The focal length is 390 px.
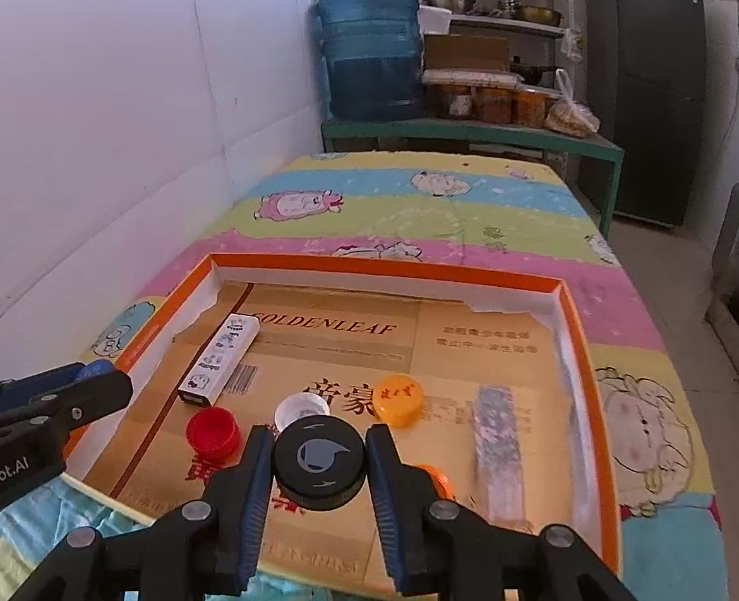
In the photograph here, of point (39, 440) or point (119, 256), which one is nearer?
point (39, 440)

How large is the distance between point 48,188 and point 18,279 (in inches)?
3.26

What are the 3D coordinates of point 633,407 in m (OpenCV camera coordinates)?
(0.187, 0.068, 0.217)

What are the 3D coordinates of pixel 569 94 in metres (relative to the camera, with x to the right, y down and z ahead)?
(0.552, -0.560, 0.839)

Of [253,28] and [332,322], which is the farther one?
[253,28]

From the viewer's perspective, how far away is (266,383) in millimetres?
241

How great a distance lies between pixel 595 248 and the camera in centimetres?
39.6

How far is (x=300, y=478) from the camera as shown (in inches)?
4.12

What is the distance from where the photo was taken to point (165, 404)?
0.23 metres

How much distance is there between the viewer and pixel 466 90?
914 mm

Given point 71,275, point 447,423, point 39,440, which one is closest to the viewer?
point 39,440

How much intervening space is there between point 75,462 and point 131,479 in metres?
0.04

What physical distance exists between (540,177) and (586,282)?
1.093ft

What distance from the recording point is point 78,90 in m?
0.24

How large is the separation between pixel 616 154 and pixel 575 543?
42.64 inches

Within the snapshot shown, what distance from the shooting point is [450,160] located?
659mm

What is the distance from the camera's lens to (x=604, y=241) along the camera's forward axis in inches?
16.32

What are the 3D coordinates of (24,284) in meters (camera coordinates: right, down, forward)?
(-0.273, -0.021, 0.219)

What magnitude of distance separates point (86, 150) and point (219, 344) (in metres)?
0.24

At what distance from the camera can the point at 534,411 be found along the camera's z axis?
21.7 centimetres

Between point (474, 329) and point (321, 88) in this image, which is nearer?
point (474, 329)

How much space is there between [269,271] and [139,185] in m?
0.19

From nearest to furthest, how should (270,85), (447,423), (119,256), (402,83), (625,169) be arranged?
1. (447,423)
2. (119,256)
3. (270,85)
4. (402,83)
5. (625,169)
